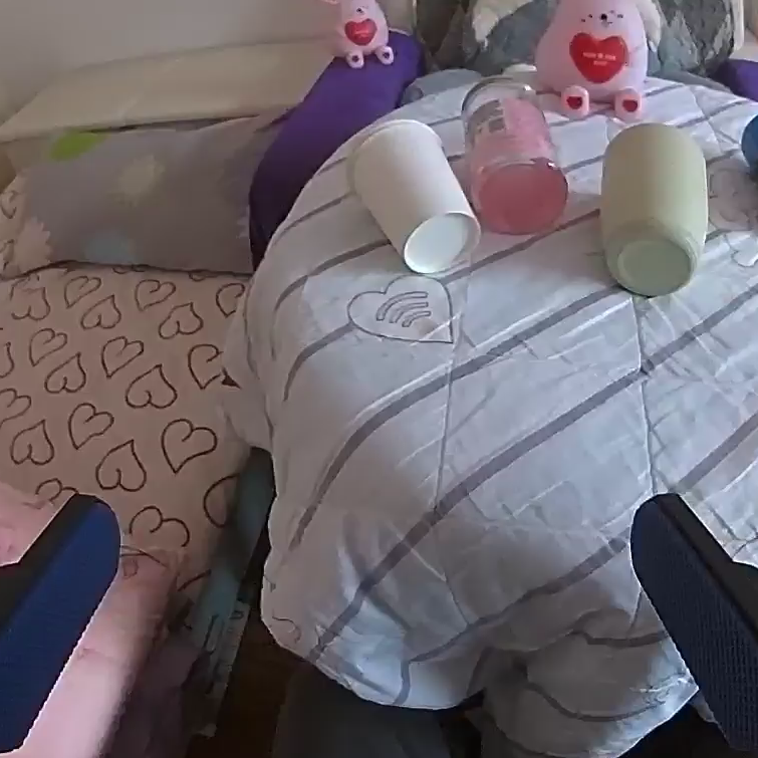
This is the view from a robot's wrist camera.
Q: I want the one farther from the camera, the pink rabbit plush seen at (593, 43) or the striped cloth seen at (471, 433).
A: The pink rabbit plush
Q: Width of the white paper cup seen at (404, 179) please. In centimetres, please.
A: 6.0 centimetres
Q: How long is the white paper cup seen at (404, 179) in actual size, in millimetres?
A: 110 millimetres
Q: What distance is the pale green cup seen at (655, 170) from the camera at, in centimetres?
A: 36.0 centimetres
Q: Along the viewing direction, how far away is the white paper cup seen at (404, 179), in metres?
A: 0.394 metres
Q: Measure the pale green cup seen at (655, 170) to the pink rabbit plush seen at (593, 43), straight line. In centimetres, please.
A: 23.6 centimetres
